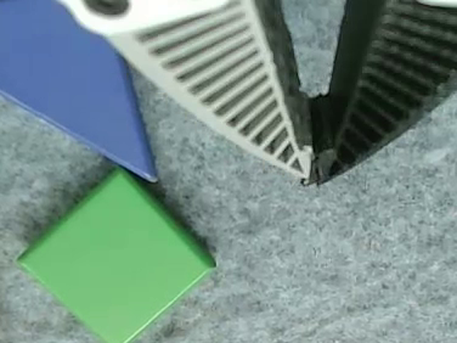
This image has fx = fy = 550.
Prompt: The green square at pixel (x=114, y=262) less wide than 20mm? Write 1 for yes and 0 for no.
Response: 0

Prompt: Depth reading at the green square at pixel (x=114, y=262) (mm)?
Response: 137mm.

